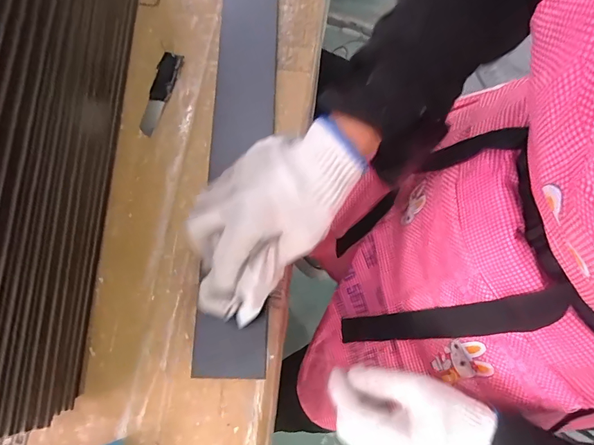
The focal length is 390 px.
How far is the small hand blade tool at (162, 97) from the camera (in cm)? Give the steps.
Edge pixels: (174, 54), (143, 135)
Real span parallel to the image plane ≈ 9.3 cm
Apparent span = sqrt((174 - 143)^2 + (135 - 54)^2) = 87 px
Distance = focal length * real span / apparent span = 390 * 9.3 / 87 = 41.7 cm
